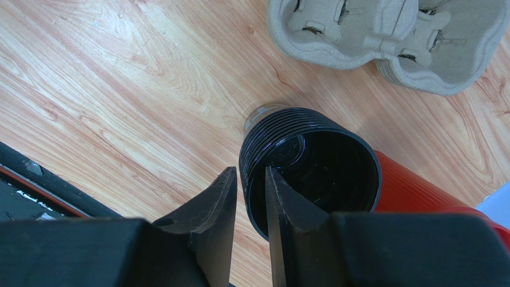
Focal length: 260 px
| left or right from the gripper to the black cup | right |
| the black cup axial distance ahead of gripper | 49mm |
| TCP lateral offset to the beige moulded-cardboard two-well tray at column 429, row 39 | right by 185mm |
